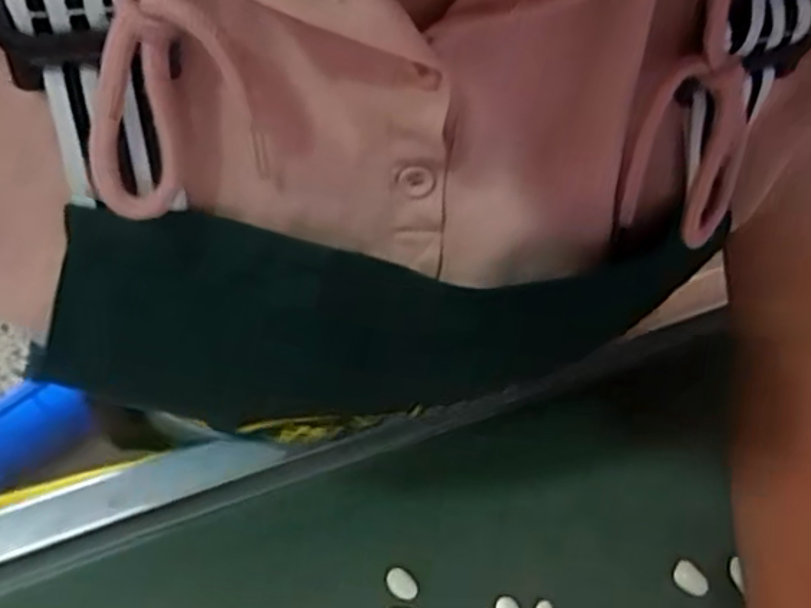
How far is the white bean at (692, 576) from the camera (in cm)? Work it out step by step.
Endpoints: (674, 566), (706, 594)
Actual size: about 2.4 cm
Size in the image = sqrt((706 - 674)^2 + (594 - 566)^2) = 43 px
Focal length: about 810 px
Depth = focal length * actual size / size in the image = 810 * 2.4 / 43 = 45.2 cm
